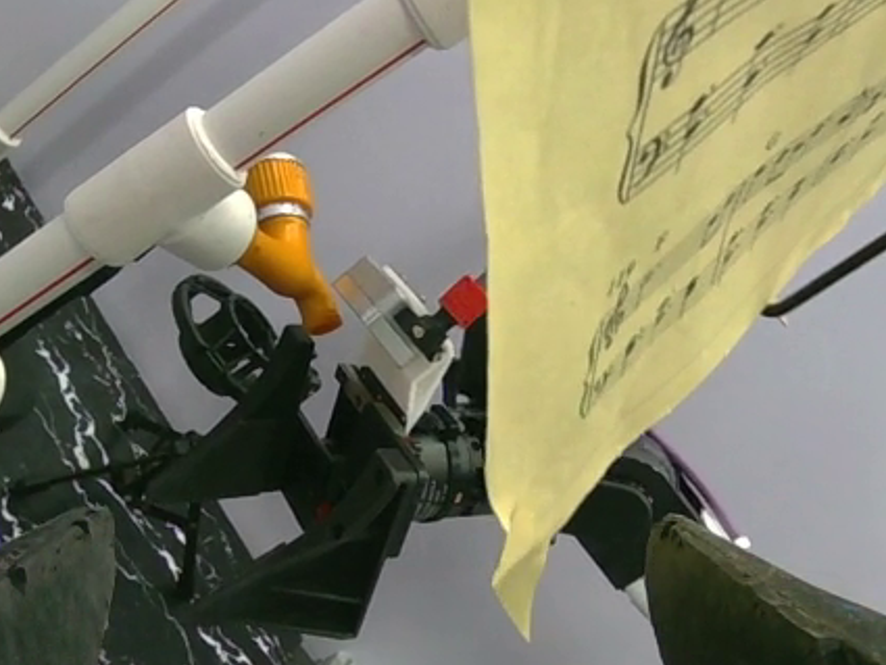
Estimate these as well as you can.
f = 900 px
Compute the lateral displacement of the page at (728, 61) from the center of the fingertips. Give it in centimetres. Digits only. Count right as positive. +3.7
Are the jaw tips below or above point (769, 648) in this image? above
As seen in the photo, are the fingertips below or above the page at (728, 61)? below
